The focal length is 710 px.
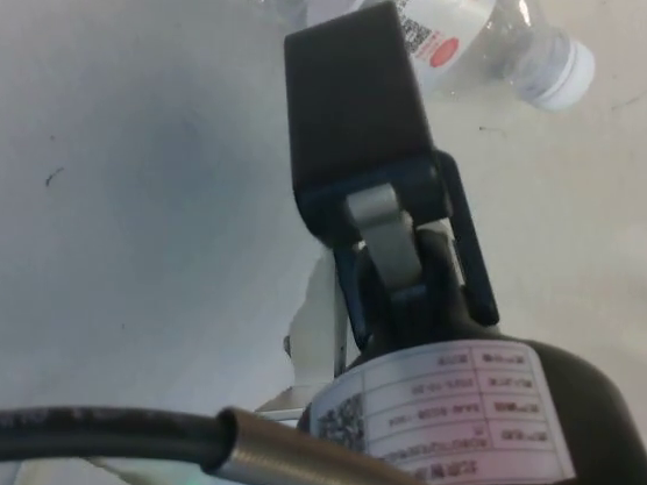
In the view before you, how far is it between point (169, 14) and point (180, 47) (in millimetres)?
16

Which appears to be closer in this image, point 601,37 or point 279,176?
point 601,37

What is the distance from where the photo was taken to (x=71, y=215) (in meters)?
0.390

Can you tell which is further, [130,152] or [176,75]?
[130,152]

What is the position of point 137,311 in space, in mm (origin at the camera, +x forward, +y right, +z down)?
(450, -118, 44)

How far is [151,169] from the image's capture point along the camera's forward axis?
0.374 m

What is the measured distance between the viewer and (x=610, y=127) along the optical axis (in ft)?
1.270

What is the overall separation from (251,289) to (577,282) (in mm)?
216

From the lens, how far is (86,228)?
15.67 inches

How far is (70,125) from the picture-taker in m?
0.350

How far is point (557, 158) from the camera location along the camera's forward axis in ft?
1.309

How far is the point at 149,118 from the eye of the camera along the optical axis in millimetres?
352

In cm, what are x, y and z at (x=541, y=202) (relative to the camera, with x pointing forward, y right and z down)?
(42.1, 12.9, -2.3)

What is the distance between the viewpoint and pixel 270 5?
256 millimetres

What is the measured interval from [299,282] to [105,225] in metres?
0.124

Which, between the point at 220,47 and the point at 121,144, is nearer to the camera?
the point at 220,47

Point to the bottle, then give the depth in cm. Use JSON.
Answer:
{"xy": [463, 15], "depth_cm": 26.2}

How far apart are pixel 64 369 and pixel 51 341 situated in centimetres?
3.1
